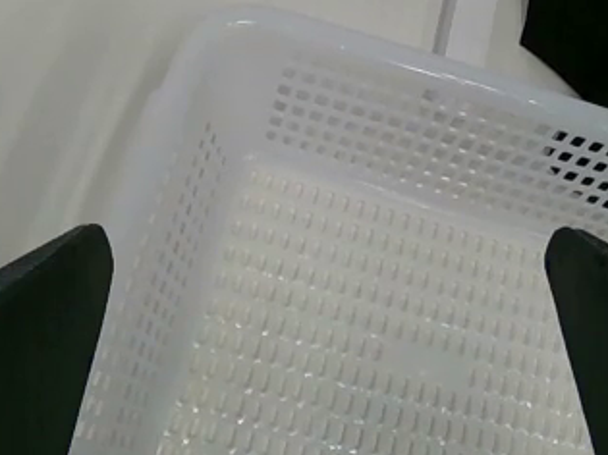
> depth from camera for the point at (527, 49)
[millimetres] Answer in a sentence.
The point at (527, 49) has a depth from the camera of 506 mm.
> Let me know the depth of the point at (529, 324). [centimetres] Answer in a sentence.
From where the picture was taken, the point at (529, 324) is about 44.9 cm away.
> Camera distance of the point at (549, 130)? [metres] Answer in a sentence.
From where the picture was taken, the point at (549, 130) is about 0.383 m away.
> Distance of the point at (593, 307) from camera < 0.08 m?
No.
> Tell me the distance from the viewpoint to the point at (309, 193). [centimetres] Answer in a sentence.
In camera coordinates, the point at (309, 193) has a depth of 45.3 cm.
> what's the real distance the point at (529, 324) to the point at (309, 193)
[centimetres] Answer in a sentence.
In the real scene, the point at (529, 324) and the point at (309, 193) are separated by 15.3 cm, point to point.
